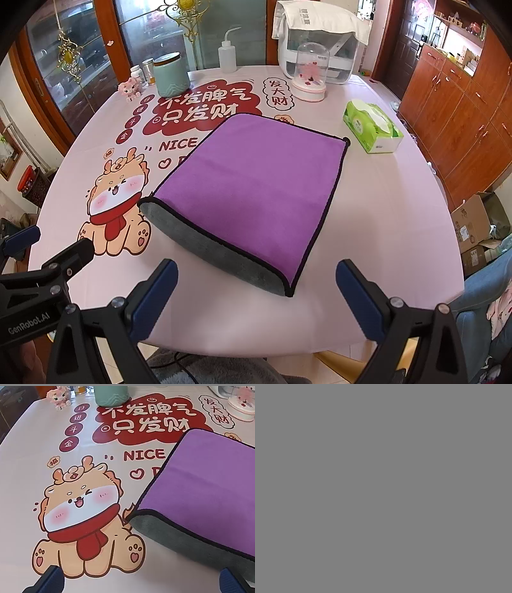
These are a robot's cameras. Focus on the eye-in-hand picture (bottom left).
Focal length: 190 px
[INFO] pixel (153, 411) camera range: 532 mm
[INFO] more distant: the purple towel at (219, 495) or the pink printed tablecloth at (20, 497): The pink printed tablecloth
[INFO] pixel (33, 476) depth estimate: 422 mm
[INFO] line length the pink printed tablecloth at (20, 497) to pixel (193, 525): 378 mm
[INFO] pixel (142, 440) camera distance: 448 mm
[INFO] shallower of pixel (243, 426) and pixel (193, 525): Pixel (193, 525)
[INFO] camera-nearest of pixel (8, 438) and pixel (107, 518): Pixel (107, 518)
